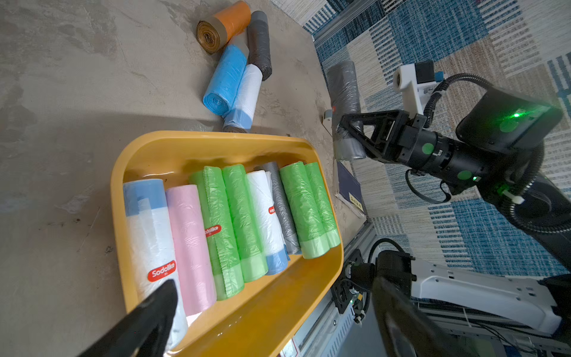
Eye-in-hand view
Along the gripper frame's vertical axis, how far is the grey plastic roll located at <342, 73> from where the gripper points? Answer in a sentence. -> It's 0.077 m up.
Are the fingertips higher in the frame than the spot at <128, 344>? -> Yes.
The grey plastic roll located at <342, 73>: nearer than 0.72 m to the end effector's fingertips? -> Yes
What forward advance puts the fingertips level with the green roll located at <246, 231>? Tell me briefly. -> Approximately 0.147 m.
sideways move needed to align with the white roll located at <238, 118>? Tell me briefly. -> Estimate: 0.059 m to the left.
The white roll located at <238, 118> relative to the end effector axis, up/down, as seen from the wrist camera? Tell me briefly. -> 0.017 m up in the tool frame.
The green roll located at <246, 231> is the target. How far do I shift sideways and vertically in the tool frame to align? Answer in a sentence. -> Move 0.040 m to the left and 0.101 m down.
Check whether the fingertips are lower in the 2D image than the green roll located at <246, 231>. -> Yes.
